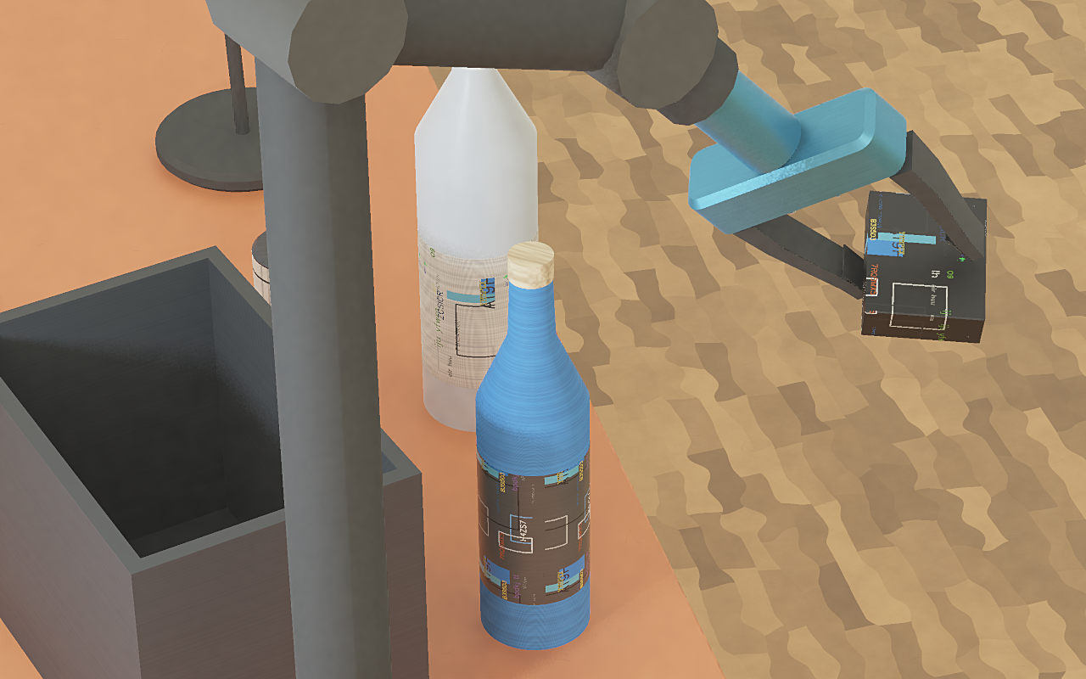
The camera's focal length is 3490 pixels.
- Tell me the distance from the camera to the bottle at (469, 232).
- 8.2 ft.
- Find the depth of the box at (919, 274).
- 7.0 ft.
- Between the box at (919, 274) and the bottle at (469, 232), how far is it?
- 1.5 ft.
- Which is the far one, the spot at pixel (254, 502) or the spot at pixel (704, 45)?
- The spot at pixel (254, 502).
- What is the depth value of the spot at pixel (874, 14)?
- 16.4 ft.
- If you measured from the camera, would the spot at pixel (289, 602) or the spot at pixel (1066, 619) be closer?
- The spot at pixel (289, 602).
